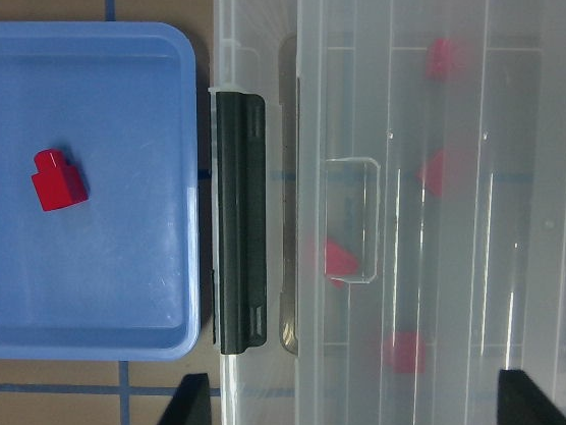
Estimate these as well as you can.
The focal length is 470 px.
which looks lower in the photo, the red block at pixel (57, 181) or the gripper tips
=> The gripper tips.
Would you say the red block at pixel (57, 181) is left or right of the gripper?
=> Left.
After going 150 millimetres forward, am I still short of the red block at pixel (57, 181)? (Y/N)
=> Y.
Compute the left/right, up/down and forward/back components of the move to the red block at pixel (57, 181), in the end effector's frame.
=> 265 millimetres left; 52 millimetres up; 305 millimetres forward.
